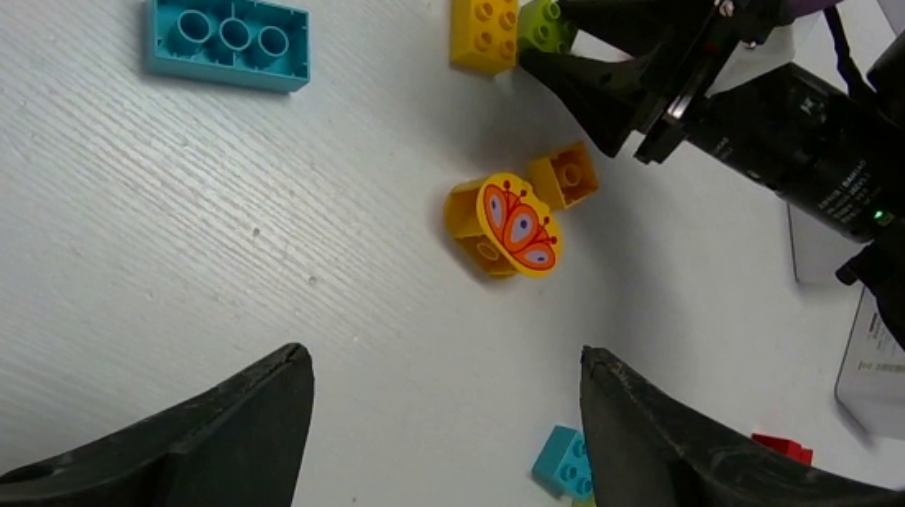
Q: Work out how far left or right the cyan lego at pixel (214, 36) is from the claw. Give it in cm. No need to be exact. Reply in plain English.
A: The sideways correction needed to align the end effector with the cyan lego at pixel (214, 36) is 10 cm to the left.
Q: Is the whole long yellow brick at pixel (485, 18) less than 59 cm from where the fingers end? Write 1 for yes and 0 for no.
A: 1
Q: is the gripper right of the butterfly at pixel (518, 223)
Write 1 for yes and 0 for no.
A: 0
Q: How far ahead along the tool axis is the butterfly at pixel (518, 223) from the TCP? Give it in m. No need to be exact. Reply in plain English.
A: The forward offset of the butterfly at pixel (518, 223) from the gripper's fingertips along the gripper's axis is 0.16 m.
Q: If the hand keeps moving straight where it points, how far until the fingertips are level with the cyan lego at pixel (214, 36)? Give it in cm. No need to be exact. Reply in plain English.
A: Projected onto the approach axis, the distance from the fingertips to the cyan lego at pixel (214, 36) comes to 17 cm.
